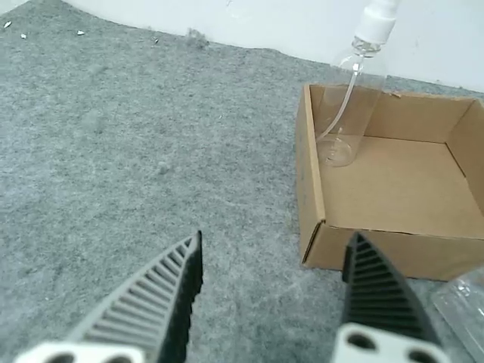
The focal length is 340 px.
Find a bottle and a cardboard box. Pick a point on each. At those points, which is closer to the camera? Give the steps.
Bottle: at (358, 69), depth ≈ 24.9 cm
Cardboard box: at (411, 192), depth ≈ 28.4 cm
Compare the depths: 24.9 < 28.4
Closer to the camera: bottle
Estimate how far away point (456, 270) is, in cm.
21.2
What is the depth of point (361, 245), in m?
0.11
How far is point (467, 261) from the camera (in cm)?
20.8
